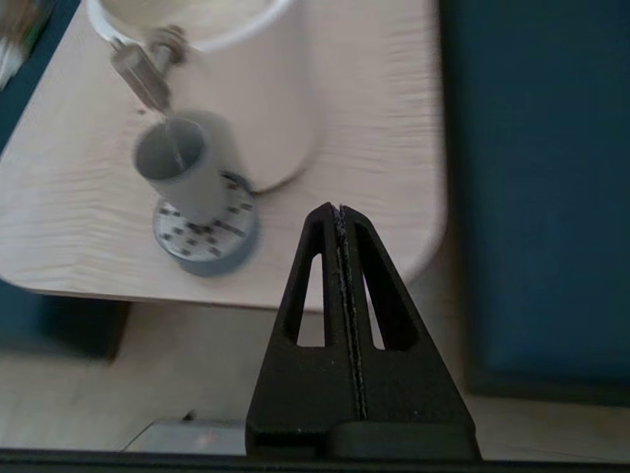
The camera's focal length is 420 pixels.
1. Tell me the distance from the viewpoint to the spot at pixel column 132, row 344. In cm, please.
Around 125.5 centimeters
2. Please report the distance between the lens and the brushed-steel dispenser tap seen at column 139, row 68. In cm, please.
Around 31.5 centimeters
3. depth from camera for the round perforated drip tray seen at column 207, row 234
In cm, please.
Around 49.1 centimeters
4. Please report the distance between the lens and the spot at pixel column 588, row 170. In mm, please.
Around 893 millimeters
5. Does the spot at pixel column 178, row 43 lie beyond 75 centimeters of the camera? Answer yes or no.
No
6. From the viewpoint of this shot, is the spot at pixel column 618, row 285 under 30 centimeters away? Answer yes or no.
No
